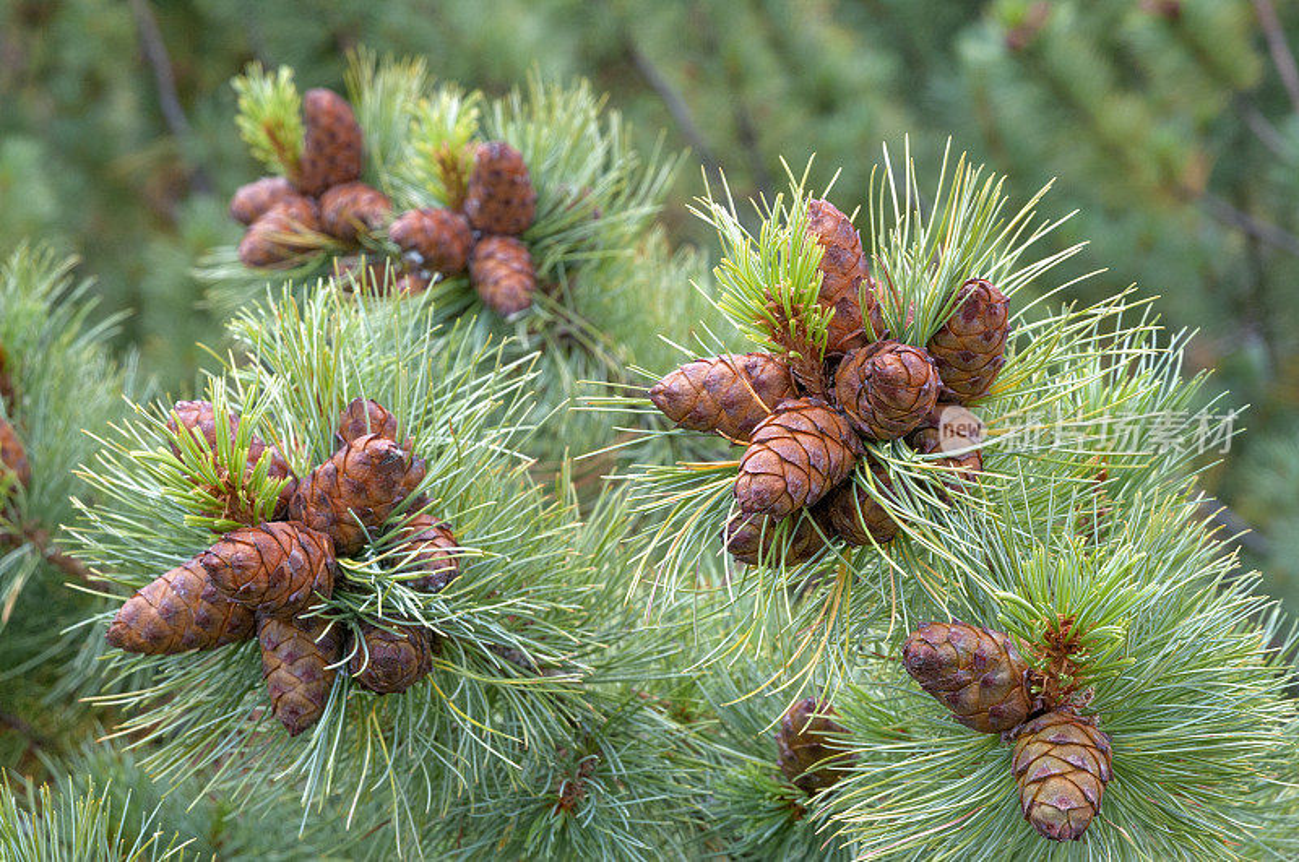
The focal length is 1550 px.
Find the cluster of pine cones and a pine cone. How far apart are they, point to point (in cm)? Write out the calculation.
Cluster of pine cones: at (838, 405), depth ≈ 48.2 cm
Pine cone: at (843, 278), depth ≈ 47.8 cm
Gap across the image ≈ 3.9 cm
Depth gap = 48.2 − 47.8 = 0.4 cm
Straight-line distance = √(gap across the image² + depth gap²) = √(3.9² + 0.4²) = 3.9 cm
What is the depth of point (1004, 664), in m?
0.467
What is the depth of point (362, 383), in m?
0.544
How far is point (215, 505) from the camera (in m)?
0.487
